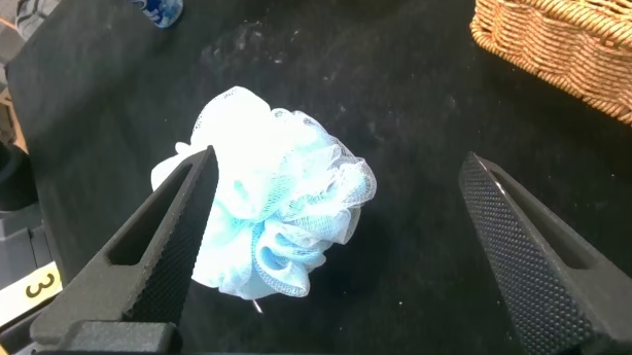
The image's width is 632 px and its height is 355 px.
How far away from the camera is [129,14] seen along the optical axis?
49.9 cm

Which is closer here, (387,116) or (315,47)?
(387,116)

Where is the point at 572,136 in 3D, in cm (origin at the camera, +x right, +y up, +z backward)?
(16.8, 2.7, -21.8)

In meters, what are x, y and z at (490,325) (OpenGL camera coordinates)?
(0.107, -0.091, -0.204)

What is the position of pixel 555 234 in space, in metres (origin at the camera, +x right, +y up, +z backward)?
(0.063, -0.015, -0.088)

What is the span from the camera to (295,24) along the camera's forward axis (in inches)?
13.82

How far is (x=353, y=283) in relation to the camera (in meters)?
0.246

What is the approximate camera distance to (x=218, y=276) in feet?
0.655

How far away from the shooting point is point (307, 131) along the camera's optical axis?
208 mm

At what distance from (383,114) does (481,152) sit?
0.081m

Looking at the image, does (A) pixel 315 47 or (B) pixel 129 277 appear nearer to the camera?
(B) pixel 129 277

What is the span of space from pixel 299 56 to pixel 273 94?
47mm

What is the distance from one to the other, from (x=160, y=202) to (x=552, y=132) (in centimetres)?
24.3

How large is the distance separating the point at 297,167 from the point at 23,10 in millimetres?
2272

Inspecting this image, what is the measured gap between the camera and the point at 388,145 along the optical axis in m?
0.268

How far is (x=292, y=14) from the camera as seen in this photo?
358mm

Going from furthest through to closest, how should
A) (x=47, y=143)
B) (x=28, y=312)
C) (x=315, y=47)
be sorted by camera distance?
(x=47, y=143) → (x=28, y=312) → (x=315, y=47)

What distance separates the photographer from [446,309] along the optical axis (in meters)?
0.216

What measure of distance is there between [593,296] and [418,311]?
0.165m

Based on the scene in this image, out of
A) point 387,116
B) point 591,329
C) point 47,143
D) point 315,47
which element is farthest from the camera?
point 47,143

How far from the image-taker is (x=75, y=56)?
0.529m

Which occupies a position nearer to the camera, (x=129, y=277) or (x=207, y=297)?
(x=129, y=277)

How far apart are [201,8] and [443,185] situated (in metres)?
0.377
